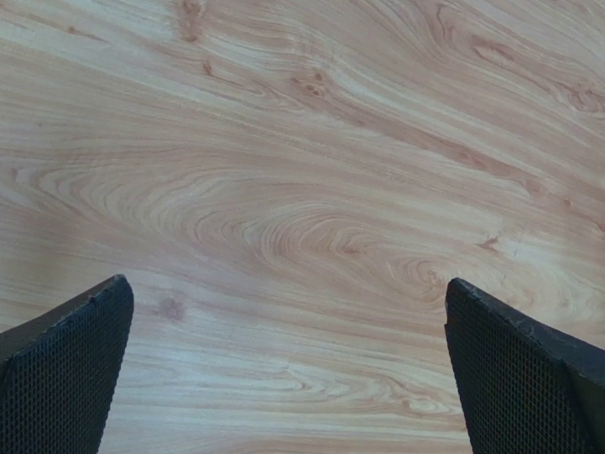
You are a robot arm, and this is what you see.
The distance from the surface at (597, 156) to the surface at (326, 66) is 314mm.
The distance from the surface at (158, 111) to the surface at (3, 274) is 118mm.
The distance from the surface at (355, 281) to the surface at (401, 367) is 74mm.
